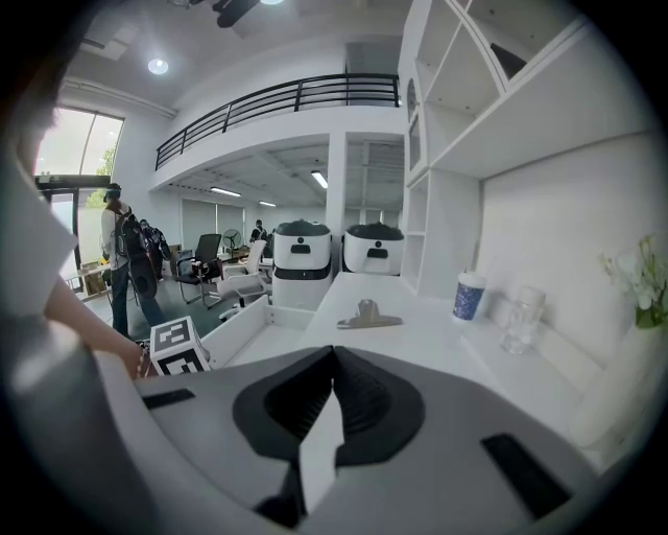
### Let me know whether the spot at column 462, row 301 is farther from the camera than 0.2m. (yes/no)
yes

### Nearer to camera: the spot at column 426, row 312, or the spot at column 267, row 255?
the spot at column 426, row 312

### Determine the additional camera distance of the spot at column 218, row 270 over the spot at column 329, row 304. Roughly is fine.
1.5m

